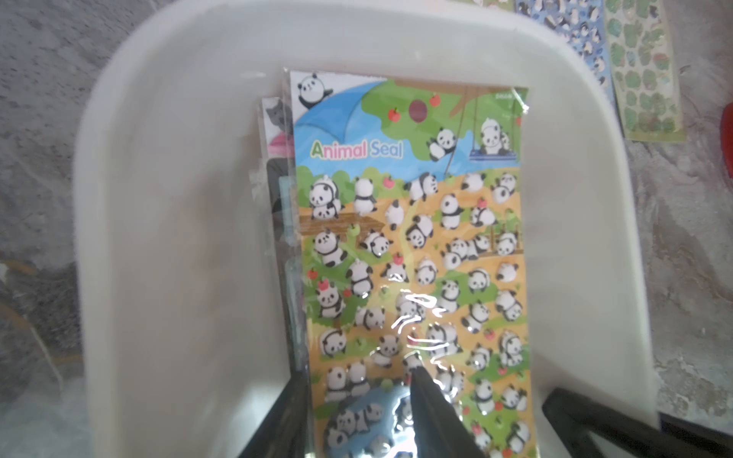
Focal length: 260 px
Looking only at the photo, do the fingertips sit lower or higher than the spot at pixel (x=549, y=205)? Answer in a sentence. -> The fingertips are lower in the photo.
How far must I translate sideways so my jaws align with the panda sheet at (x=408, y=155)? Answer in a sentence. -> The side offset from the fingertips to the panda sheet at (x=408, y=155) works out to 1.7 cm right.
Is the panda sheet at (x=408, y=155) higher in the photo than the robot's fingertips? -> Yes.
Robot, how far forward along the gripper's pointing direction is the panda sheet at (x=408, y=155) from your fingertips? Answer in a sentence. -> Along the tool axis, the panda sheet at (x=408, y=155) sits beyond the tool tip by 3.2 cm.
